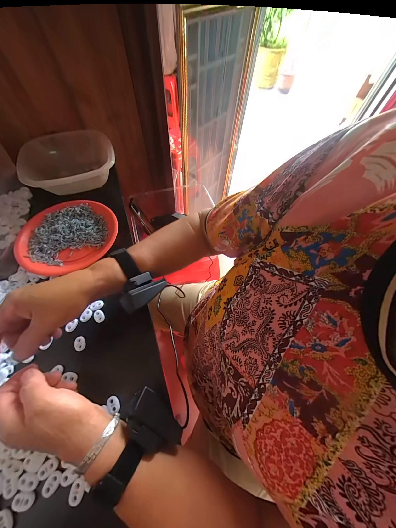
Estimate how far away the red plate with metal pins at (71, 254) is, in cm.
39.9
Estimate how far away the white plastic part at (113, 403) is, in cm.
26.7
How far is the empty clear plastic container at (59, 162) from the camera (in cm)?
47.7
